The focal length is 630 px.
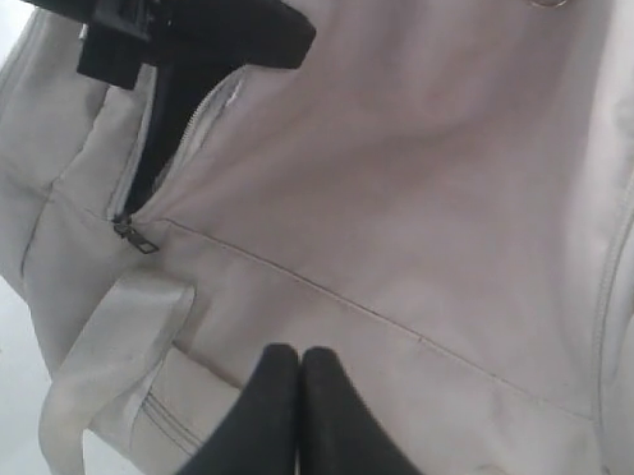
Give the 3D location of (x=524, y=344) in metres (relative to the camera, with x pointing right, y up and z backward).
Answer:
(0.093, -0.048, -0.288)

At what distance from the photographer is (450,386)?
298mm

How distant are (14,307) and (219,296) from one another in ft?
0.980

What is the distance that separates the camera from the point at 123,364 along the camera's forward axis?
0.355m

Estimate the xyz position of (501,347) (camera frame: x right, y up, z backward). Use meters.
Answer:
(0.085, -0.051, -0.293)

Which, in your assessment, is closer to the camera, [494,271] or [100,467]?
[494,271]

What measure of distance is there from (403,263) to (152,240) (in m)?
0.152

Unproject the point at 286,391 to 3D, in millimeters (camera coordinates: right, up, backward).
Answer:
(-5, -24, -97)

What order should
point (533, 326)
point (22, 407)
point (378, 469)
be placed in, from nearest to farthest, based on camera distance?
point (378, 469) → point (533, 326) → point (22, 407)

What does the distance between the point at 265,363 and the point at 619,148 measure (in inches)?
6.90

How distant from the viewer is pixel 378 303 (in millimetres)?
330

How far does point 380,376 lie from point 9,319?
1.296 ft

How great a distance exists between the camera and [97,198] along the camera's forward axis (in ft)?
1.150

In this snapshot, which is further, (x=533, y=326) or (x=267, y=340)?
(x=267, y=340)

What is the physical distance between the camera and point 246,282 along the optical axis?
364mm

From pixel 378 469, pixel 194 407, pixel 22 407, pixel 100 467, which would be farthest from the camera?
pixel 22 407

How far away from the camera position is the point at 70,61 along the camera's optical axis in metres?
0.327

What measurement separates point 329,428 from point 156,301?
289 millimetres

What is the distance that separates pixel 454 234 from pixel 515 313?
52 millimetres

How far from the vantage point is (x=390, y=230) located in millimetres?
341

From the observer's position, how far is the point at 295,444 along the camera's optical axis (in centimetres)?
9.4

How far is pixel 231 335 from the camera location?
13.98 inches
